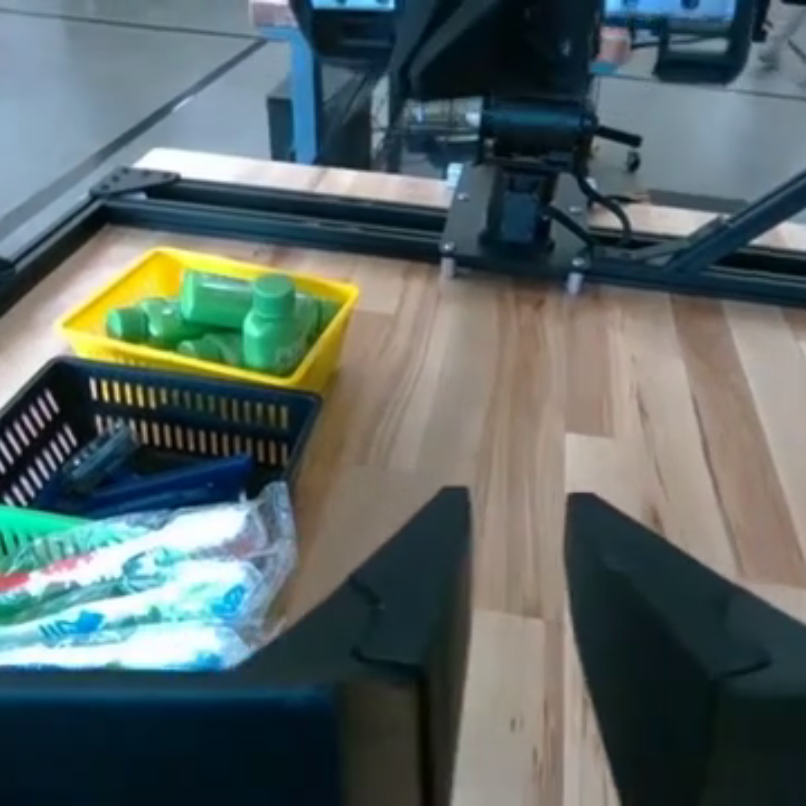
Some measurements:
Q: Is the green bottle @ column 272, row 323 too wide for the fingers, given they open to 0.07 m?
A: No.
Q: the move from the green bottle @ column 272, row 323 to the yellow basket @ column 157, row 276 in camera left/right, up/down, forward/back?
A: 0.101 m left; 0.043 m up; 0.091 m forward.
